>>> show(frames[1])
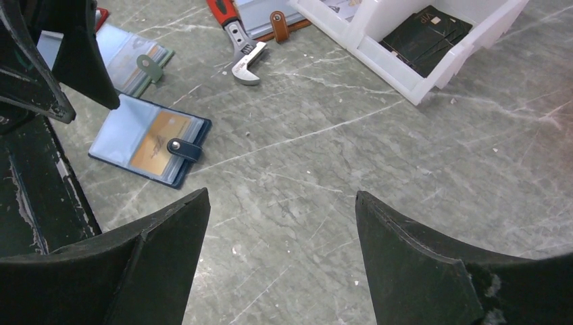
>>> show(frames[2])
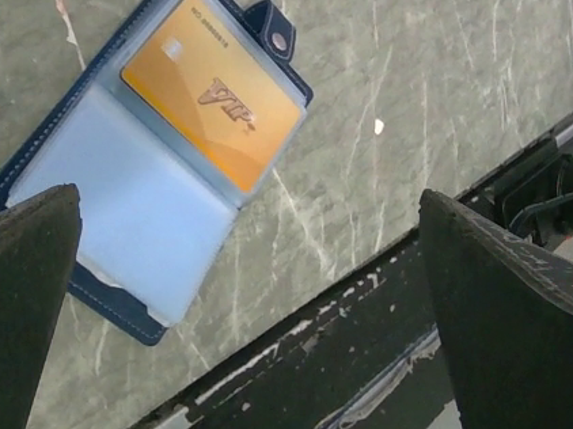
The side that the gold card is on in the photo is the left.
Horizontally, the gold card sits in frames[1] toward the left.
